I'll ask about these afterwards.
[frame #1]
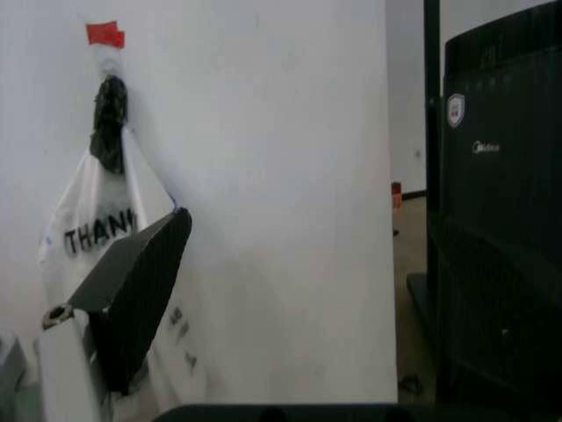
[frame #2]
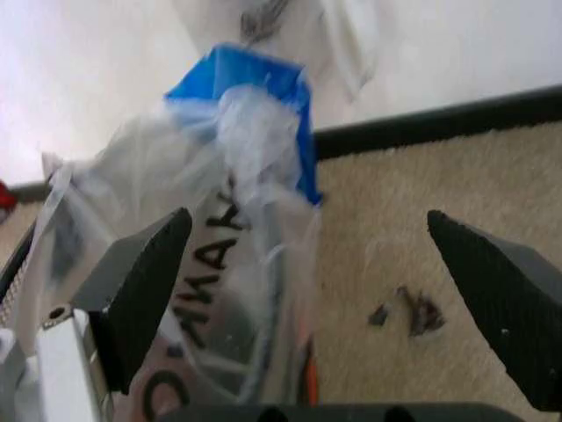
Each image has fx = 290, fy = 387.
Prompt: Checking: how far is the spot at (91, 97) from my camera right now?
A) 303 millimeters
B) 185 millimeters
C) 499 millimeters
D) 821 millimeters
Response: C

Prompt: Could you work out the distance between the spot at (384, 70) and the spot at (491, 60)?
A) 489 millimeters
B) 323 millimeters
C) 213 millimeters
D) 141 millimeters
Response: D

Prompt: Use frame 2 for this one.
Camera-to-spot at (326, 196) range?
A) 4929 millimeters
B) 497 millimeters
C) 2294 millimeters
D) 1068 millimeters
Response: B

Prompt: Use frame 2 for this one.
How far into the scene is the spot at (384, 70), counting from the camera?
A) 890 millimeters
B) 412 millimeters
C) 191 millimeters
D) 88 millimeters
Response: B

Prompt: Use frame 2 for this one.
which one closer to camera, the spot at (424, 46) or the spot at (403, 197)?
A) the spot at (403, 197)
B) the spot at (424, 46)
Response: B

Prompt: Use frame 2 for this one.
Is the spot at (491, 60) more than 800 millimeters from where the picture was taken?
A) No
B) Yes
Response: A

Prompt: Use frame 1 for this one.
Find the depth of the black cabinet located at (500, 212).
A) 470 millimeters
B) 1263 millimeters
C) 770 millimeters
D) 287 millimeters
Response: A

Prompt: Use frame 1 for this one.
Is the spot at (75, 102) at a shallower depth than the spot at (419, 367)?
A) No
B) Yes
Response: B

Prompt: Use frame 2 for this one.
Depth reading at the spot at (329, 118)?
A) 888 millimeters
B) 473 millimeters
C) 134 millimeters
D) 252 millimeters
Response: B

